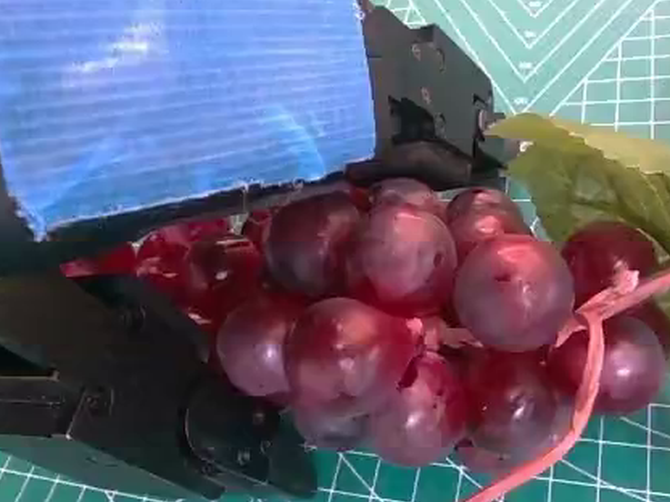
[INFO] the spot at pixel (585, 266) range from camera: 10.1 centimeters
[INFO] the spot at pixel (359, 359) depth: 8.7 centimeters
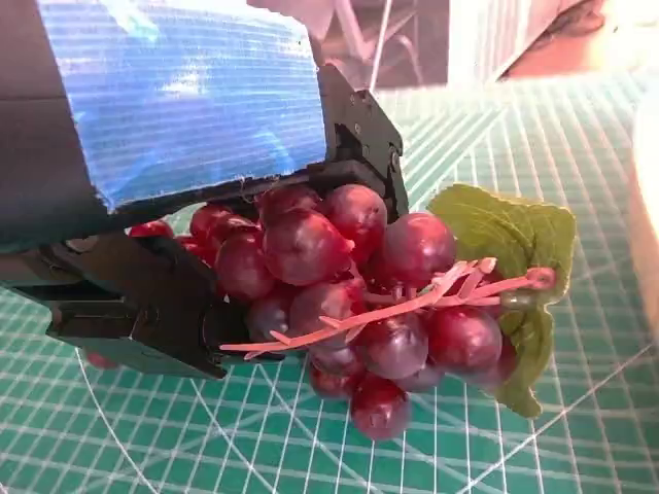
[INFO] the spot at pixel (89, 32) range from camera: 4.6 centimeters
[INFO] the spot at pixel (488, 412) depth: 12.4 centimeters
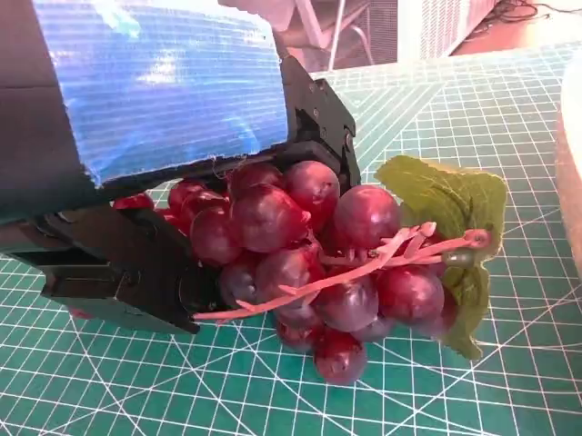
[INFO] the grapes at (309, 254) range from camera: 8.5 centimeters
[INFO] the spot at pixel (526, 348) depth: 11.5 centimeters
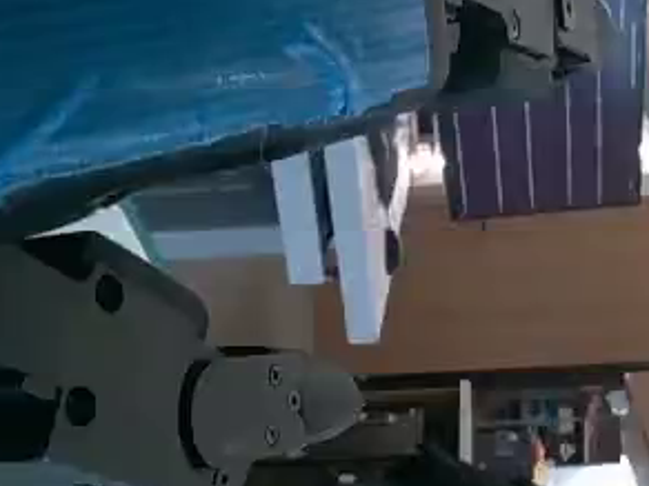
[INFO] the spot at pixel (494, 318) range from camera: 307.6 centimeters
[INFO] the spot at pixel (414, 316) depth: 309.8 centimeters
